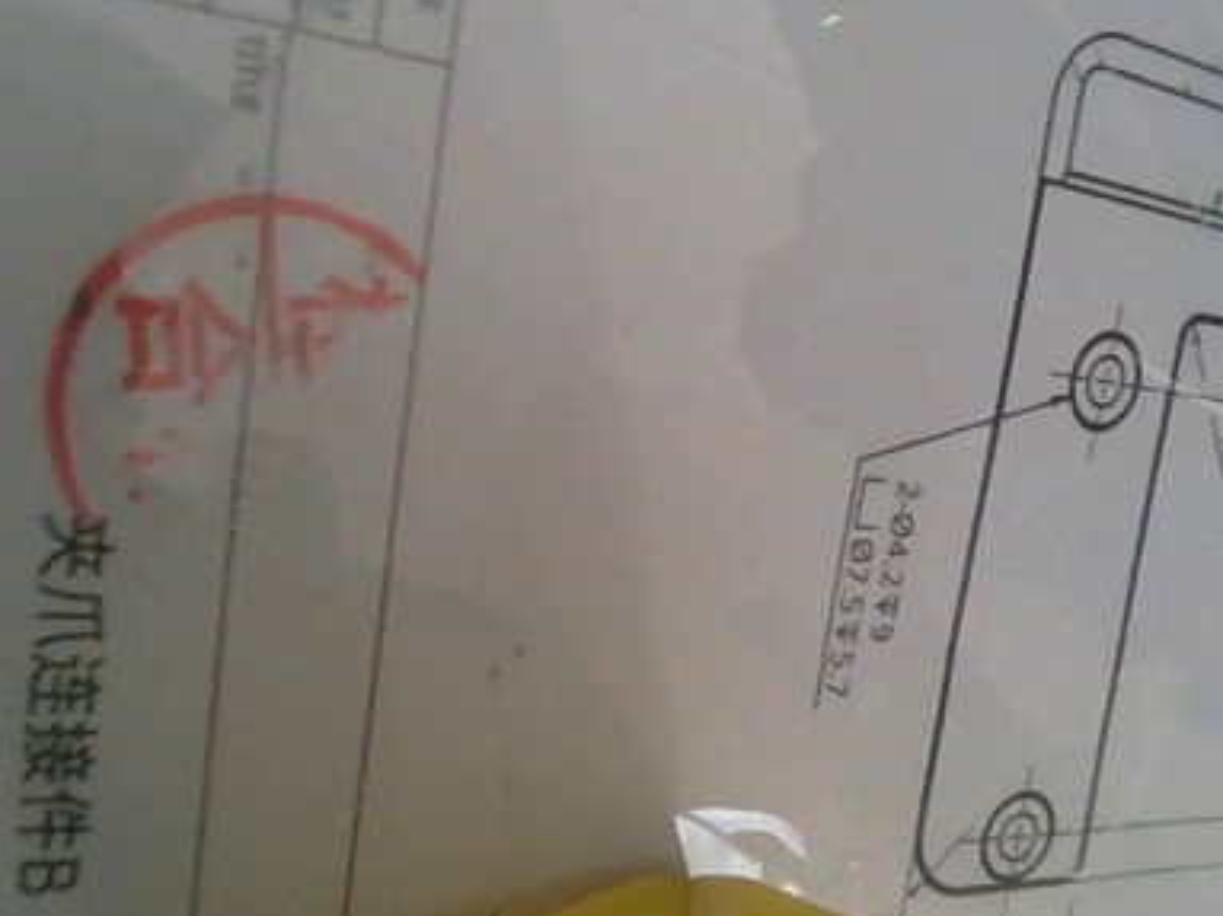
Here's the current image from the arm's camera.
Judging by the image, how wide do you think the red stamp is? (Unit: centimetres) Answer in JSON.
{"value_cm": 1.0}

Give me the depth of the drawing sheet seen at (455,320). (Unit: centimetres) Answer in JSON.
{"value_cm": 7.9}

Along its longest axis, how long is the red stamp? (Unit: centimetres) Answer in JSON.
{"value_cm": 2.1}

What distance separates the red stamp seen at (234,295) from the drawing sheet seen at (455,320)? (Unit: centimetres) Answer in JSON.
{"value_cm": 1.3}

